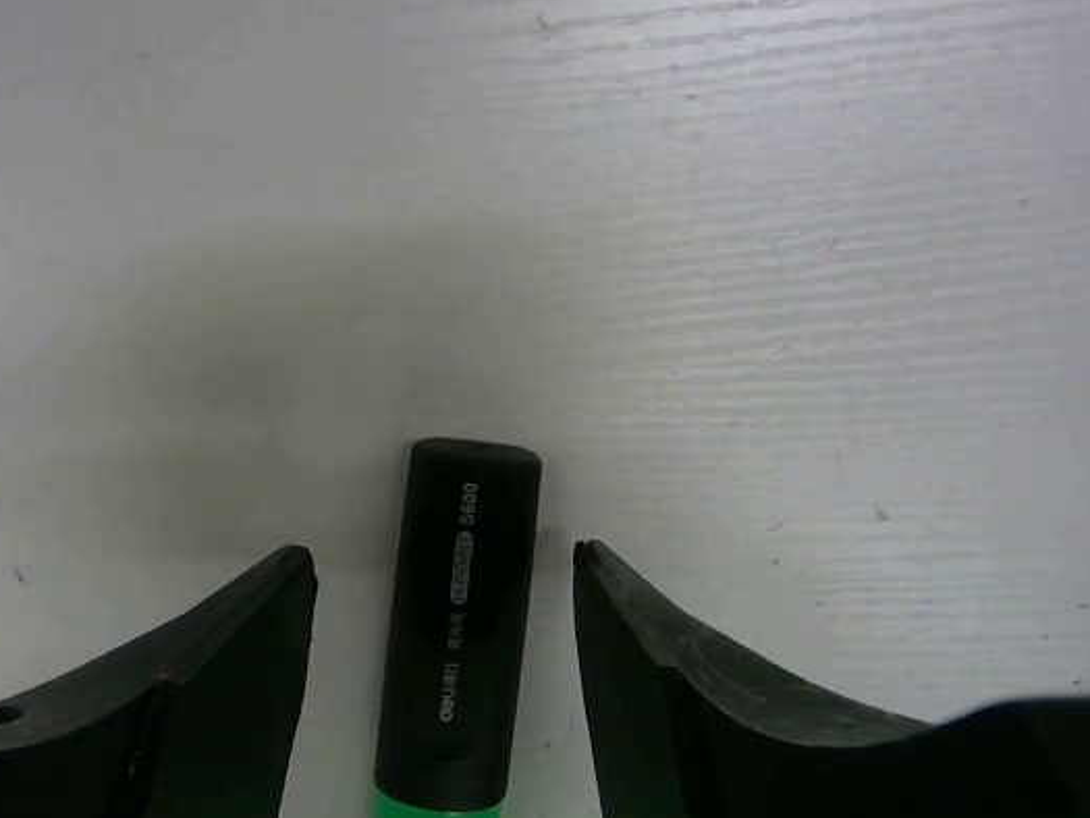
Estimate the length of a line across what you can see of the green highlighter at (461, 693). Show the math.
True size ≈ 2.6 cm
Edges: (383, 686), (517, 699)
Size in pixels = √((517 − 383)² + (699 − 686)²) = 135 px
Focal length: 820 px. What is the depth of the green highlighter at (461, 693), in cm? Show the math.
Depth = focal length × true size ÷ size in pixels = 820 × 2.6 ÷ 135 = 15.8 cm
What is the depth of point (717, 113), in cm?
13.1
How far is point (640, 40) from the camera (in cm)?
12.8
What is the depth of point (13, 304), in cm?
14.9
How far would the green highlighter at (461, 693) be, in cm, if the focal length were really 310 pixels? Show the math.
Depth = focal length × true size ÷ size in pixels = 310 × 2.6 ÷ 135 = 6.0 cm
